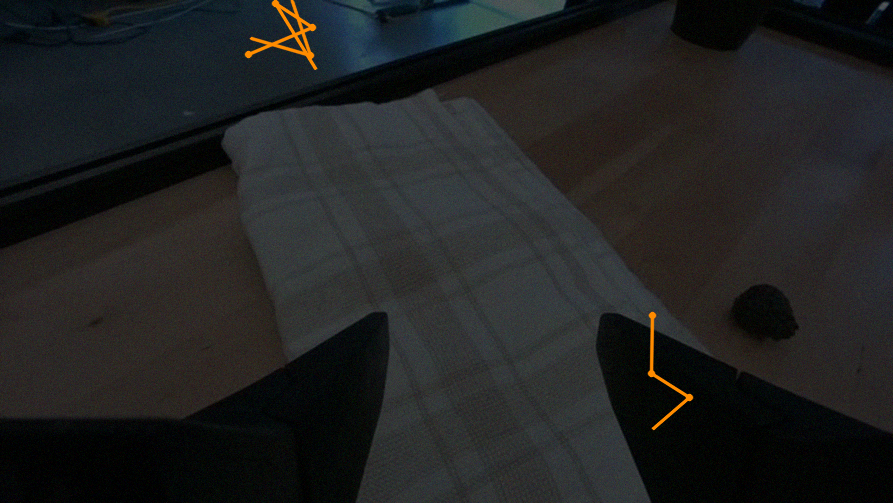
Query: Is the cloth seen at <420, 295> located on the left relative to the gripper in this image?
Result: yep
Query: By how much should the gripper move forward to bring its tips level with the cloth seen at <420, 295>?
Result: roughly 100 millimetres
